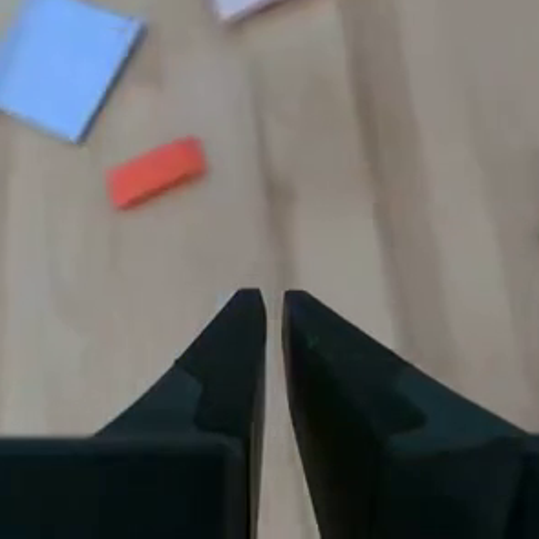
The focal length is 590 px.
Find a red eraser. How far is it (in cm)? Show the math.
Position in the image: (169, 165)
Edges: (110, 193), (201, 151)
Apparent span = √((201 - 110)² + (193 - 151)²) = 100 px
Physical span ≈ 5.0 cm
Distance = focal length × physical span / apparent span = 590 × 5.0 / 100 = 29.5 cm
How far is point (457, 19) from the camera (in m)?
0.276
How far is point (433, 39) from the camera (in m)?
0.276
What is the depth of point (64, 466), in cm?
3.6
